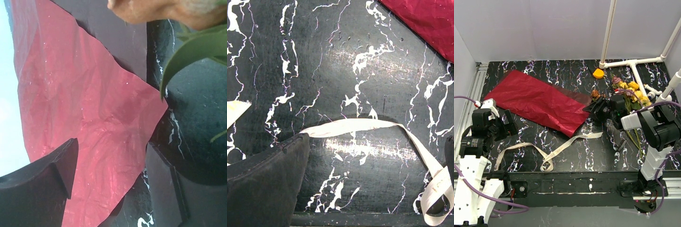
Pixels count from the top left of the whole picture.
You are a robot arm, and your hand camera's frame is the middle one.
Depth comparison between the spot at pixel [447, 24] and the spot at pixel [376, 200]: which is farther?
[1] the spot at pixel [447, 24] [2] the spot at pixel [376, 200]
Answer: 2
How far is it from the spot at pixel [407, 119] over to the spot at pixel [259, 197]?
[1] 25.1 cm [2] 14.0 cm [3] 45.1 cm
Answer: 1
dist the spot at pixel [453, 167] to the spot at pixel [285, 202]?
[1] 70.1 cm [2] 18.2 cm [3] 35.7 cm [4] 9.3 cm
Answer: 4
How far does the camera sit from the spot at pixel [362, 55]?
[1] 16.0 cm [2] 29.6 cm
Answer: 2
Tell me how far it is between the spot at pixel [447, 24] and the spot at pixel [376, 200].
[1] 63.4 cm [2] 40.1 cm [3] 25.4 cm
Answer: 3
Out of the spot at pixel [285, 202] and the spot at pixel [259, 197], which is closer in?
[1] the spot at pixel [285, 202] [2] the spot at pixel [259, 197]
Answer: 2
How much distance separates the camera from the spot at pixel [407, 119]?
[1] 62.3 cm [2] 31.2 cm
Answer: 2
